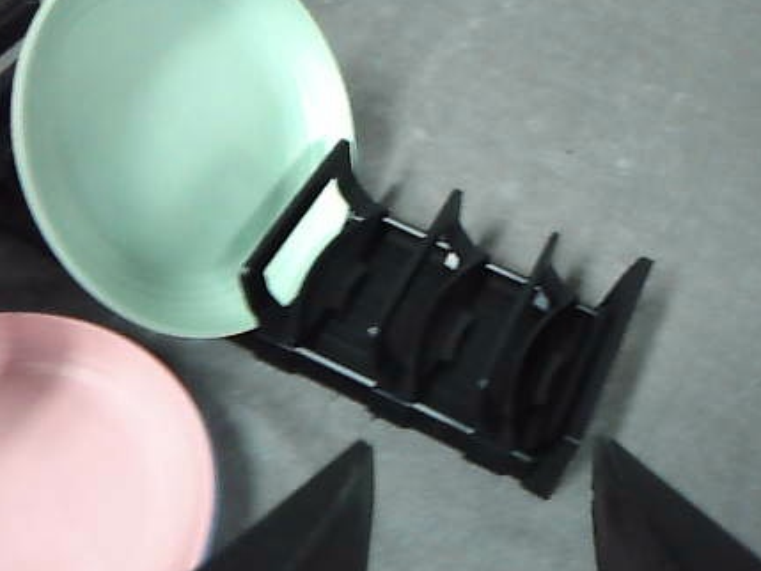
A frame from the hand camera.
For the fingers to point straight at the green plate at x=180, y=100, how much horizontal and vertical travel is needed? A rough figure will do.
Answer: Move 6 inches left and 0 inches up to align with the green plate at x=180, y=100.
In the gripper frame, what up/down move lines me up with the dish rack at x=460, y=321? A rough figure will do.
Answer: The gripper's vertical error to the dish rack at x=460, y=321, expressed in its own frame, is 5 inches down.
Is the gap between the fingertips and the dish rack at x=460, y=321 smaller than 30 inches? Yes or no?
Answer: Yes.
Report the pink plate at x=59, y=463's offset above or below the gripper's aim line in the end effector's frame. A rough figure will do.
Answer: The TCP, moving up or down in the tool frame to center on the pink plate at x=59, y=463, needs to go 6 inches down.
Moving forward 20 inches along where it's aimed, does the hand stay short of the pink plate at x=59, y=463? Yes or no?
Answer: No.
